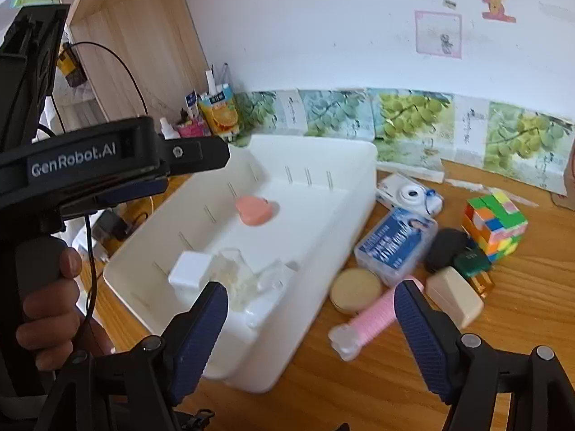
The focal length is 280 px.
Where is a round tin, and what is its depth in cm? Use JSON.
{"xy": [356, 290], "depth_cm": 27.3}
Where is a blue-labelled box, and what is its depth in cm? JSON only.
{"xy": [396, 245], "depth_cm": 28.1}
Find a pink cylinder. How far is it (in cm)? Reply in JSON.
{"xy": [368, 324], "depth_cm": 23.4}
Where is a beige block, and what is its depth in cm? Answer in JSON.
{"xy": [454, 294], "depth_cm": 21.7}
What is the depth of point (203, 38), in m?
0.553
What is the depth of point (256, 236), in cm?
38.3
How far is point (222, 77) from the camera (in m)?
0.600
